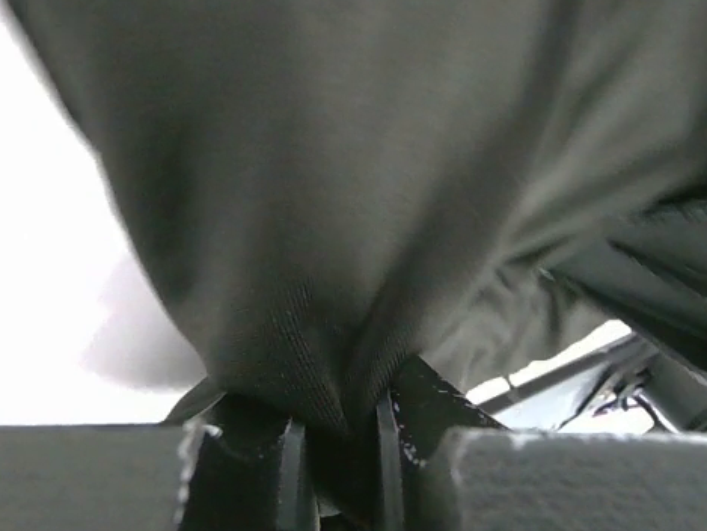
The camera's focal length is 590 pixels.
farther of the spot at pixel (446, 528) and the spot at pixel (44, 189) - The spot at pixel (44, 189)
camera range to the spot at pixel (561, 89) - 15.6 cm
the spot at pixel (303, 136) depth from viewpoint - 11.3 cm
